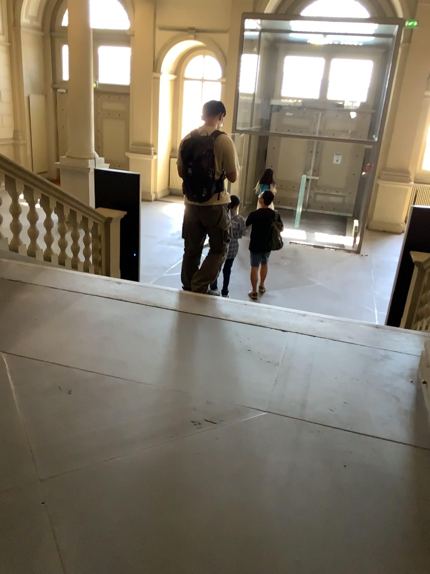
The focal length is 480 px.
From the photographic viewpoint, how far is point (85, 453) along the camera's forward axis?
6.93ft

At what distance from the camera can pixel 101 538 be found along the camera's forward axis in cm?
172

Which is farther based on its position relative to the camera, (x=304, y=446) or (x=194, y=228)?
(x=194, y=228)

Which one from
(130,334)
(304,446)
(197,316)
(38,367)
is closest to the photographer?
(304,446)

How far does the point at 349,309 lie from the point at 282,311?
130 centimetres

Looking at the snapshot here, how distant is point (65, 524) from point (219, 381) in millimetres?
1215

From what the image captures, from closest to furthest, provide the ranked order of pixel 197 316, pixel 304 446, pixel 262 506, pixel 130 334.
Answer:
pixel 262 506
pixel 304 446
pixel 130 334
pixel 197 316

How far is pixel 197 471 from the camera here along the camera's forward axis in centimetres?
207

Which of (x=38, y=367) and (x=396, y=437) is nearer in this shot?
(x=396, y=437)

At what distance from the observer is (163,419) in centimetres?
240

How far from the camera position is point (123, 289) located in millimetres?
3887

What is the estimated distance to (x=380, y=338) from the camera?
11.2 feet

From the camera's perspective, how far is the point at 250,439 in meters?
2.30

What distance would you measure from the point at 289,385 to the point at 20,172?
3453 mm

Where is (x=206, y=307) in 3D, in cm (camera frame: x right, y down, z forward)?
(-6, 21, 373)

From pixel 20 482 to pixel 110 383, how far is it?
80 centimetres

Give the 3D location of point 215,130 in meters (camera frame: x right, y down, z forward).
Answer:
(0.01, -1.21, 3.84)

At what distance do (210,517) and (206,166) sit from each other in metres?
2.70

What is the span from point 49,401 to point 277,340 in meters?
1.56

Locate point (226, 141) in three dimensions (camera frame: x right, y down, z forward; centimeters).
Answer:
(10, -115, 392)

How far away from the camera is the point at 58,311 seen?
3461 millimetres

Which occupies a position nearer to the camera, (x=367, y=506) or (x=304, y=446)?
(x=367, y=506)

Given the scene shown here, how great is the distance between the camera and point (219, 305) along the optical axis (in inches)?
149
